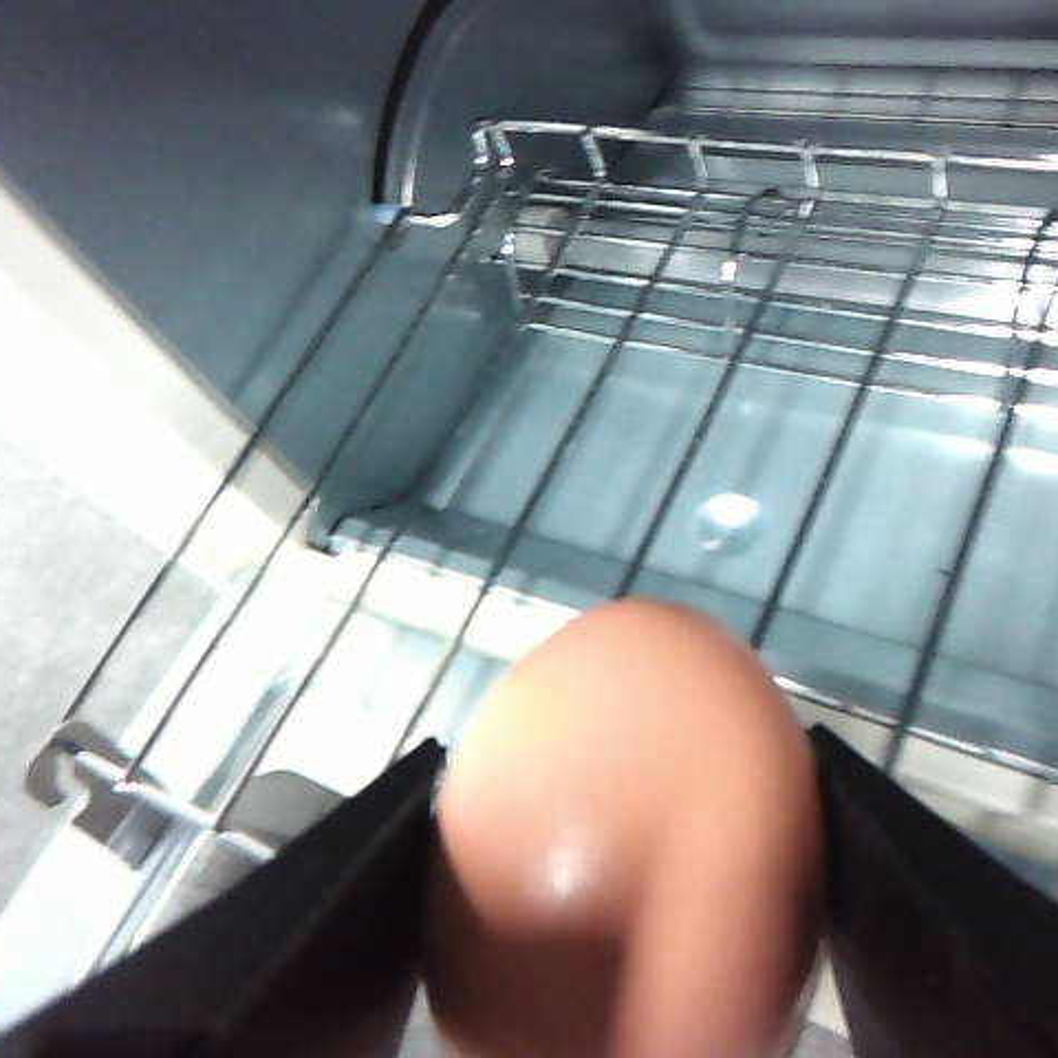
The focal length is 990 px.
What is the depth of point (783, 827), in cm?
9.2
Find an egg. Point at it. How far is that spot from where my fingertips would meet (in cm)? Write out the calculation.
Where the fingertips would meet: pixel (629, 764), depth ~ 12.3 cm
Egg: pixel (627, 893), depth ~ 8.5 cm
Forward = object depth - fingertip depth = 8.5 - 12.3 = -3.8 cm
Right of the fingertips ~ -0.1 cm
Down from the fingertips ~ 0.2 cm
Straight-line distance = sqrt(forward**2 + right**2 + down**2) = sqrt((-3.8)**2 + (-0.1)**2 + 0.2**2) = 3.8 cm
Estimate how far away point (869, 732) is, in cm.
16.4
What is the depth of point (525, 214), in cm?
25.4
